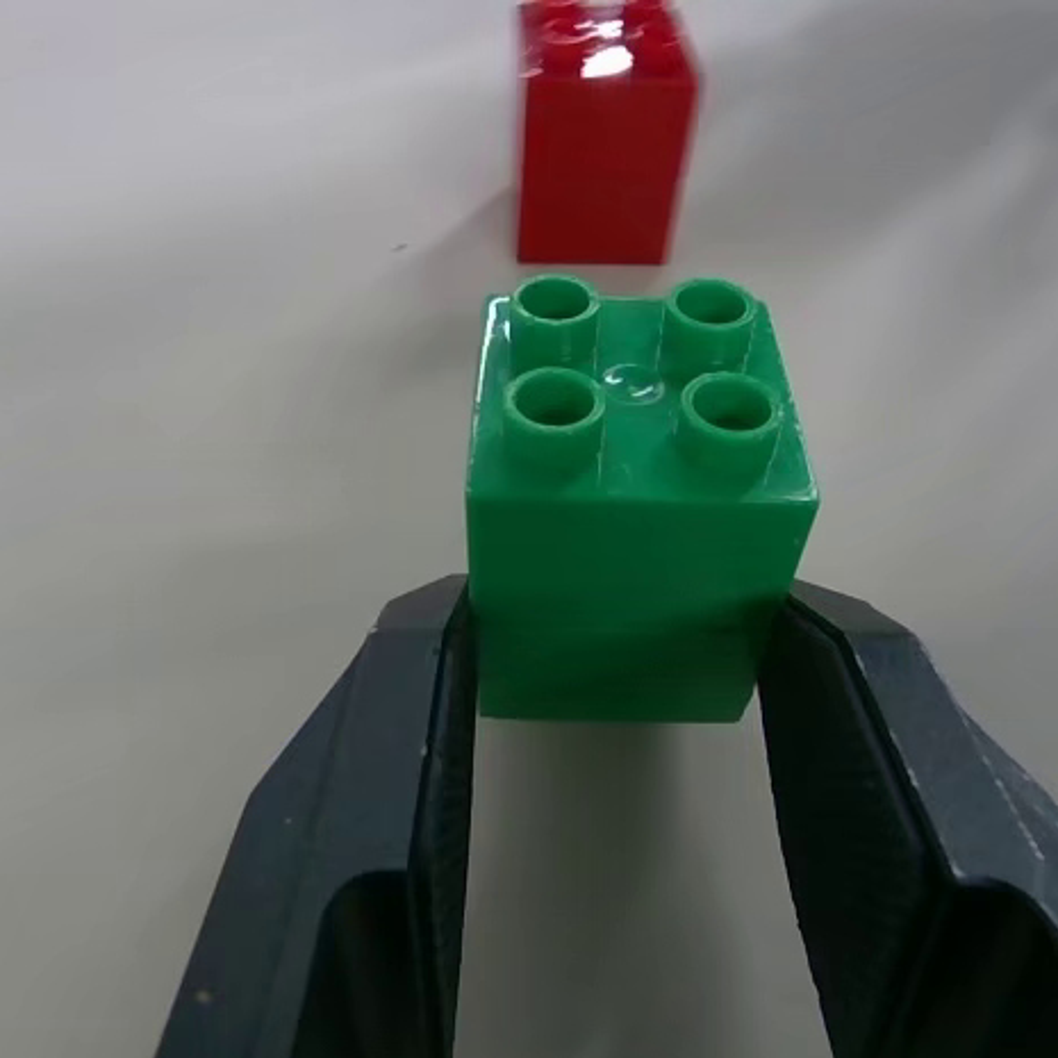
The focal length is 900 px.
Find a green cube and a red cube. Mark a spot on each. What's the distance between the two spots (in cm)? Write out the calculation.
Green cube: pixel (638, 490), depth: about 8.3 cm
Red cube: pixel (604, 135), depth: about 16.1 cm
Difference across the image: about 6.9 cm
Depth difference = 16.1 - 8.3 = 7.8 cm
Total distance = sqrt(difference across the image^2 + depth difference^2) = sqrt(6.9^2 + 7.8^2) = 10.4 cm
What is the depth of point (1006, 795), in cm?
6.3
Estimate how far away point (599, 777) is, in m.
0.098
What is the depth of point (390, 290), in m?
0.169
